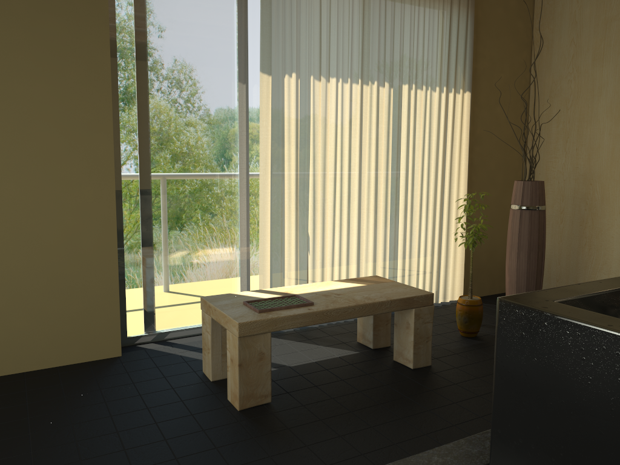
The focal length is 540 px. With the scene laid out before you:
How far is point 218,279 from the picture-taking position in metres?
3.44

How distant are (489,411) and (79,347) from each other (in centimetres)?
212

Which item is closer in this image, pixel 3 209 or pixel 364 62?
pixel 3 209

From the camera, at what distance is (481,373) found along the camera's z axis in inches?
110

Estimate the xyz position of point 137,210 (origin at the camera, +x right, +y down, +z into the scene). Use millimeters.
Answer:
(-1011, -82, 3150)

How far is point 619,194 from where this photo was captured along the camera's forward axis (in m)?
3.82

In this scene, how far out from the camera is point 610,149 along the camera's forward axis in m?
3.87

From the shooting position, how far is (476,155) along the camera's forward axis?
4209mm

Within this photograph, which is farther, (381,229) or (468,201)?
(381,229)

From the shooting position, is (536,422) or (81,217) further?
(81,217)

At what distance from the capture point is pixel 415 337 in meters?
2.82

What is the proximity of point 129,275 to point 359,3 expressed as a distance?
2.24m

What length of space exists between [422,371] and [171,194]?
1.77 m

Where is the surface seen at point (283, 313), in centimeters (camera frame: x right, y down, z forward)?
(-12, 41, 245)

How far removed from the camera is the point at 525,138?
3512mm

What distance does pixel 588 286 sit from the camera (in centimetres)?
150

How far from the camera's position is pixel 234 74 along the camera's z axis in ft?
11.0

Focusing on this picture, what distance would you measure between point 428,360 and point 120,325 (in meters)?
1.71

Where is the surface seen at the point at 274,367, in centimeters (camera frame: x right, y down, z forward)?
(-19, 77, 286)

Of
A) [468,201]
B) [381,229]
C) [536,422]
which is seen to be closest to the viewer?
[536,422]

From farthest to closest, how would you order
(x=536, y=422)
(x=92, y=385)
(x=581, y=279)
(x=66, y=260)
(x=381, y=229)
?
(x=581, y=279)
(x=381, y=229)
(x=66, y=260)
(x=92, y=385)
(x=536, y=422)

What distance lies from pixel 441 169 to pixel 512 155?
2.63ft

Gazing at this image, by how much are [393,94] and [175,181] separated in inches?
63.3
